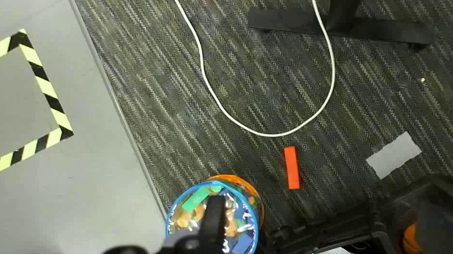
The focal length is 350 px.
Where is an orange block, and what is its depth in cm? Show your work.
Pixel: (290, 149)
Edge pixels: (289, 147), (294, 188)
Span in the image = √((294 − 289)² + (188 − 147)²) = 41 px
Real span ≈ 6.4 cm
Depth = focal length × real span / span in the image = 350 × 6.4 / 41 = 54.6 cm
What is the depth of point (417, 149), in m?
0.506
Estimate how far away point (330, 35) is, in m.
0.492
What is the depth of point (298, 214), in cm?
54.7
